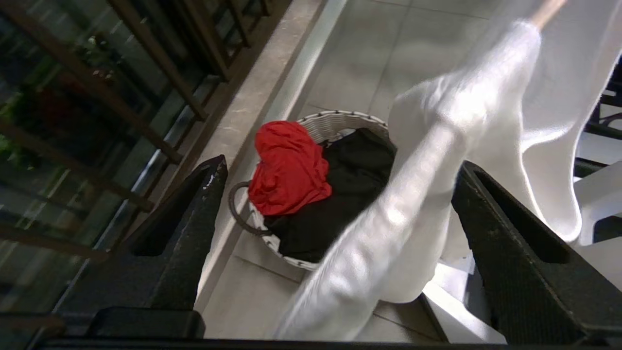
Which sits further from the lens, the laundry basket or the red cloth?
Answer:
The laundry basket
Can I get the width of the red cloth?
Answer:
15.7 centimeters
